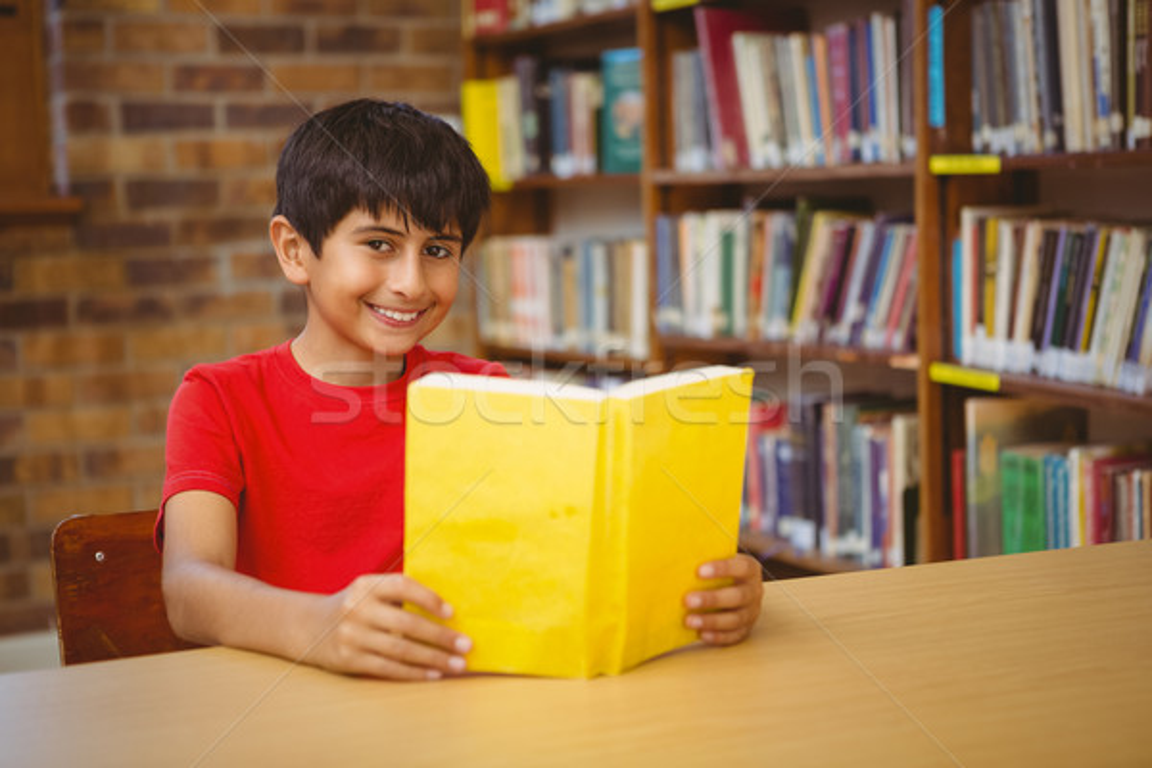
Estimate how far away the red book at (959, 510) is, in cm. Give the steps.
Opposite edges: (958, 448), (958, 559)
Physical span ≈ 20.1 cm
Apparent span = 559 − 448 = 111 px
Focal length ≈ 1280 px
Depth = focal length × physical span ÷ apparent span = 1280 × 20.1 ÷ 111 = 231.8 cm
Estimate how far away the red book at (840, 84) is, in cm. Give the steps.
Opposite edges: (837, 23), (847, 162)
Physical span ≈ 27.3 cm
Apparent span = √((847 − 837)² + (162 − 23)²) = 139 px
Depth = focal length × physical span ÷ apparent span = 1280 × 27.3 ÷ 139 = 251.4 cm
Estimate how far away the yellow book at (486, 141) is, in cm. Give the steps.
Opposite edges: (478, 79), (493, 189)
Physical span ≈ 31.2 cm
Apparent span = √((493 − 478)² + (189 − 79)²) = 111 px
Depth = focal length × physical span ÷ apparent span = 1280 × 31.2 ÷ 111 = 359.8 cm
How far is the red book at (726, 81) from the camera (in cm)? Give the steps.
Opposite edges: (739, 10), (739, 168)
Physical span ≈ 34.5 cm
Apparent span = 168 − 10 = 158 px
Depth = focal length × physical span ÷ apparent span = 1280 × 34.5 ÷ 158 = 279.5 cm
